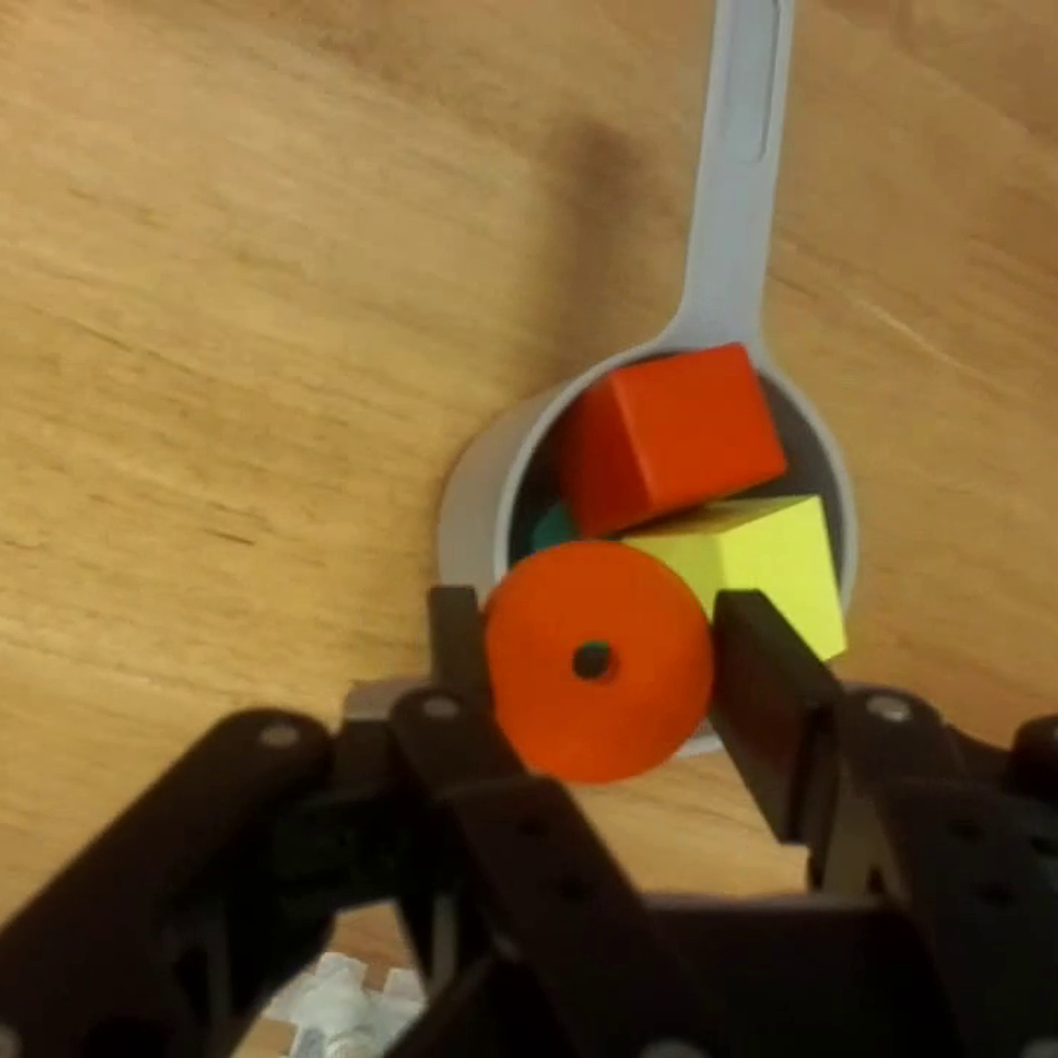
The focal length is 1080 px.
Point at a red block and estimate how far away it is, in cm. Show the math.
Location: (697, 428)
Opposite edges: (557, 474), (766, 398)
Apparent span = sqrt((766 - 557)^2 + (474 - 398)^2) = 222 px
Physical span: about 4.5 cm
Depth = focal length * physical span / apparent span = 1080 * 4.5 / 222 = 21.9 cm
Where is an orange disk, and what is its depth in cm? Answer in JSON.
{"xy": [587, 728], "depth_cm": 16.4}
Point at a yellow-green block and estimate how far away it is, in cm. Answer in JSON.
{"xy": [778, 565], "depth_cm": 22.1}
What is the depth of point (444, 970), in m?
0.10
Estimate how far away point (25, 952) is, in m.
0.09
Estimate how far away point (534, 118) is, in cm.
27.5
